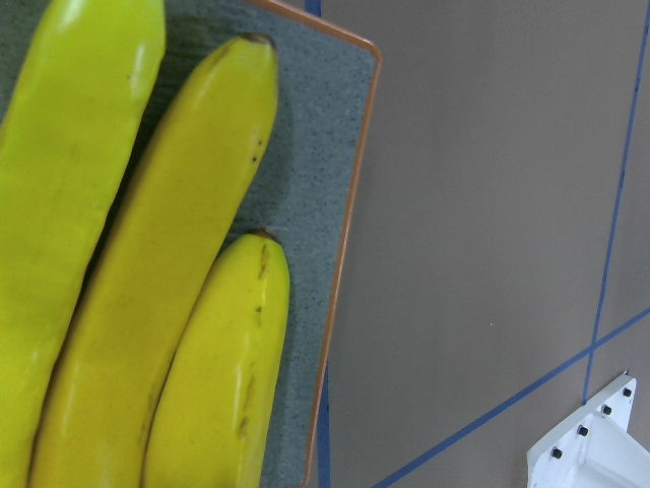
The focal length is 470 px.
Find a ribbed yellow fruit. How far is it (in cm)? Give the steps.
Pixel: (213, 414)
Edge pixels: (176, 355), (277, 373)
Apparent size = sqrt((277 - 176)**2 + (373 - 355)**2) = 103 px
Real size ~ 3.9 cm
Depth = focal length * real size / apparent size = 470 * 3.9 / 103 = 17.8 cm
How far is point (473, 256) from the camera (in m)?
0.380
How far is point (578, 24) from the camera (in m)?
0.392
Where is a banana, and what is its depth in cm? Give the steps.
Pixel: (195, 172)
Edge pixels: (106, 245), (202, 281)
Apparent size = sqrt((202 - 106)**2 + (281 - 245)**2) = 103 px
Real size ~ 3.4 cm
Depth = focal length * real size / apparent size = 470 * 3.4 / 103 = 15.5 cm
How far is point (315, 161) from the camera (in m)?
0.201
